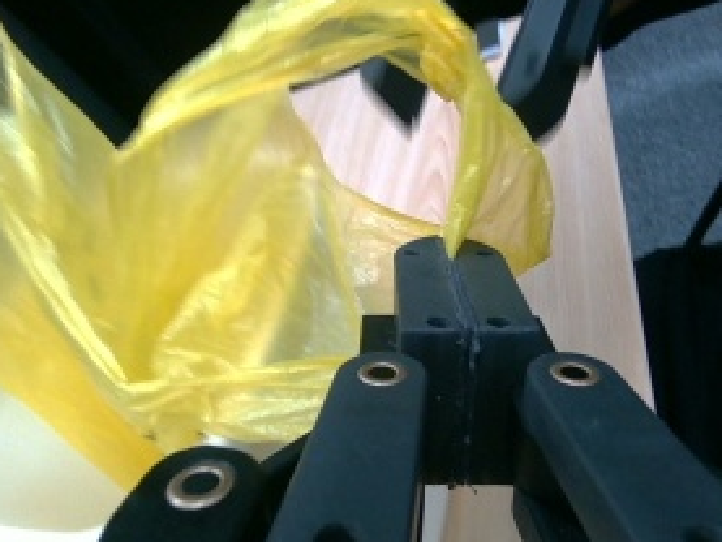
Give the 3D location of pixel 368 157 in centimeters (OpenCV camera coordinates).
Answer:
(0.7, -8.9, 44.9)

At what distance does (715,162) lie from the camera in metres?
1.050

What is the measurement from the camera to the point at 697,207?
3.308 feet

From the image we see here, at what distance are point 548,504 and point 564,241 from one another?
0.255 meters

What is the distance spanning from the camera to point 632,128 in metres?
1.204

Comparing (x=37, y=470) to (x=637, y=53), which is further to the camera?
(x=637, y=53)

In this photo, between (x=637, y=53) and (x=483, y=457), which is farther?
(x=637, y=53)

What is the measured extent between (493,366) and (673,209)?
43.74 inches

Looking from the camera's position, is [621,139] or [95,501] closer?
[95,501]

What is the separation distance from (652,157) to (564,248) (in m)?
0.981

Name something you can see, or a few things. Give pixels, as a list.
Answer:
- bag (170, 267)

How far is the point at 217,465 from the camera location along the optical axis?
6.3cm

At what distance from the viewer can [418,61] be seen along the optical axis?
0.139 metres

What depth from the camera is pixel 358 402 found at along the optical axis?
0.227 feet

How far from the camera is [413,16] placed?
13.1cm

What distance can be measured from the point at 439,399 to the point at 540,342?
18mm

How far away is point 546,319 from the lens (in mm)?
281

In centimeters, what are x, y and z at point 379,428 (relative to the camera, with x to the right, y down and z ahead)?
(0.2, 1.8, 6.4)
